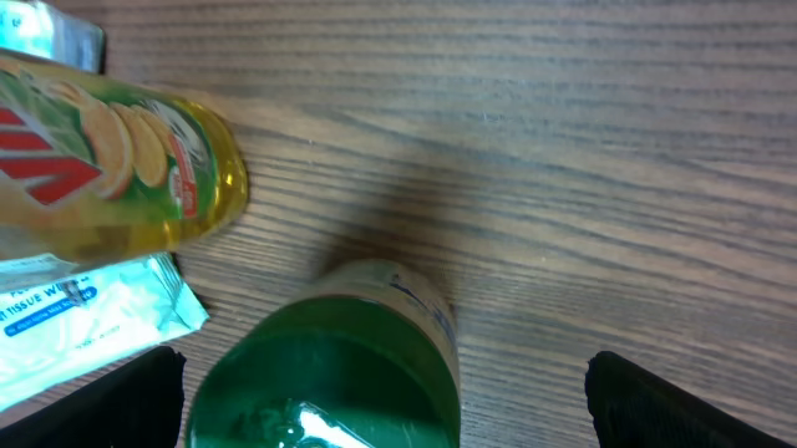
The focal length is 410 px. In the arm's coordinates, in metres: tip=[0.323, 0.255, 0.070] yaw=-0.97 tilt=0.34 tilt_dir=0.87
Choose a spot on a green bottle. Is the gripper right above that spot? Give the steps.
Green bottle: at (336, 378)
Going straight down, the gripper lands at: (394, 370)
Gap right in the picture ≈ -0.011 m
Gap up in the picture ≈ 0.002 m
Picture right, in the arm's axes = (cos(yaw), sin(yaw)) = (cos(-0.97), sin(-0.97)) = (0.565, -0.825)
Picture up, in the arm's axes = (-sin(yaw), cos(yaw)) = (0.825, 0.565)
Move = gap right × picture right + gap up × picture up = -0.011 × (0.565, -0.825) + 0.002 × (0.825, 0.565) = (-0.005, 0.010) m
Target = tip + move = (0.323, 0.255) + (-0.005, 0.010) = (0.318, 0.265) m
Distance to move = √((-0.005)² + 0.010²) = 0.011 m
Lined up (within 0.02 m)? 0.011 < 0.02, so yes
